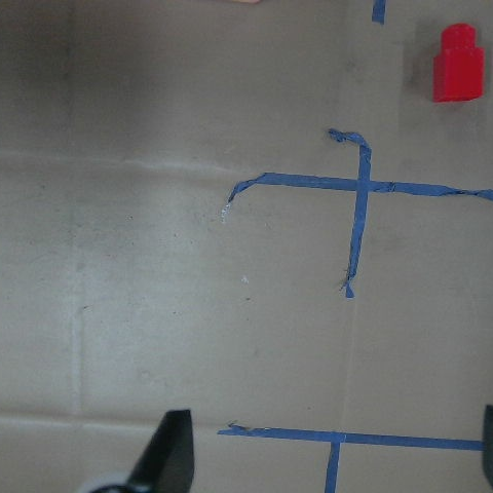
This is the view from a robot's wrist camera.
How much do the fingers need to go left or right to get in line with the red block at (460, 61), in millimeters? 114 millimeters to the right.
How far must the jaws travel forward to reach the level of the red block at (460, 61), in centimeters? 23.7 centimeters.
